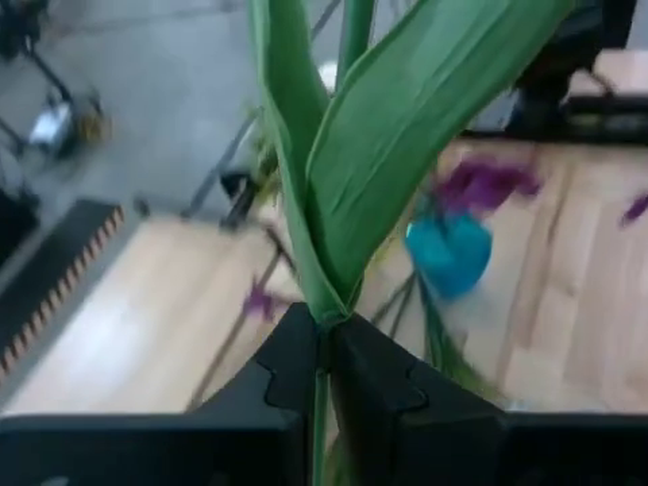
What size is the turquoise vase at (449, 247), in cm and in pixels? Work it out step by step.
True size: about 7.9 cm
Endpoints: (423, 274), (477, 220)
Apparent size = sqrt((477 - 423)^2 + (274 - 220)^2) = 76 px
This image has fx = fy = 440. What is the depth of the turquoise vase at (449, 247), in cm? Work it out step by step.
Distance from the camera = focal length * true size / apparent size = 440 * 7.9 / 76 = 45.7 cm
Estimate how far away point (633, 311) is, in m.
0.410
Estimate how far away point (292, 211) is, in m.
0.096
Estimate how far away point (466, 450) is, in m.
0.040
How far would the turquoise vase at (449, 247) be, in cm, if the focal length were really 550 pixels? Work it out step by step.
Distance from the camera = focal length * true size / apparent size = 550 * 7.9 / 76 = 57.2 cm
